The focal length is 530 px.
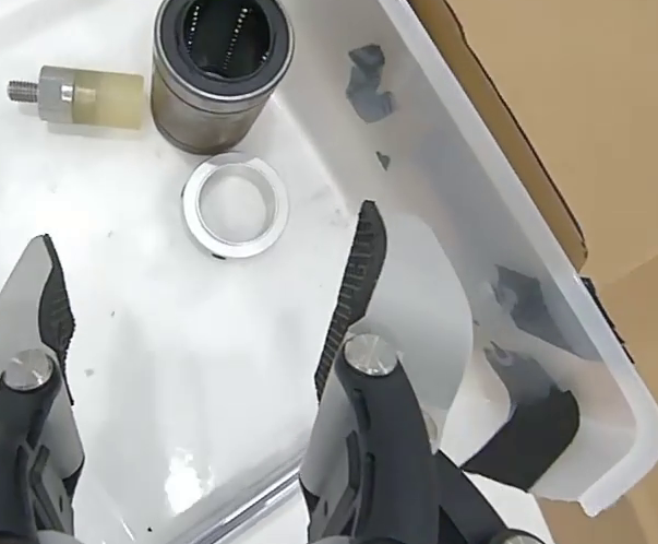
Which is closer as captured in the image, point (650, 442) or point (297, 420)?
point (650, 442)

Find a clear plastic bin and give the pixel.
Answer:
(409, 8)

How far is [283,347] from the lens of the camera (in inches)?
10.12

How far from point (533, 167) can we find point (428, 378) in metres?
0.131

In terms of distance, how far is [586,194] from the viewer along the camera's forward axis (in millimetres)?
248

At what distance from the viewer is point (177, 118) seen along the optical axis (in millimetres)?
213

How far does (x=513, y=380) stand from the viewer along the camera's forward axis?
268mm

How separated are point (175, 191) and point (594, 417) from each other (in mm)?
195

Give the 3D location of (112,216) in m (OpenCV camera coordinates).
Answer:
(-0.104, -0.024, 0.234)

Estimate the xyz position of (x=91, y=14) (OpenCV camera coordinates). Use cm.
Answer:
(-11.8, -12.6, 23.5)

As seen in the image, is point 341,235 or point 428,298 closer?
point 428,298

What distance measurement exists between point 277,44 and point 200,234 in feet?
0.309

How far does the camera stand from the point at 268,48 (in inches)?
7.65

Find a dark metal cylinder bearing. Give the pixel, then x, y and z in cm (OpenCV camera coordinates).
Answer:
[223, 63], at (-4.4, -8.3, 20.5)

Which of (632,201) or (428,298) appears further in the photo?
(632,201)

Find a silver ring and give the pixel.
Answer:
(237, 205)

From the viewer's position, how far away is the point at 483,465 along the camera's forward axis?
0.759ft

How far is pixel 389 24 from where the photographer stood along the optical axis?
18.9 centimetres

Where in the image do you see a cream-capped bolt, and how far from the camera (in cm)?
(87, 98), 21.4 cm

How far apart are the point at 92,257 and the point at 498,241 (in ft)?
0.571

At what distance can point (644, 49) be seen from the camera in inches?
10.64

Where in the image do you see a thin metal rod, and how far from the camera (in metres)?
[229, 515], 0.243 metres
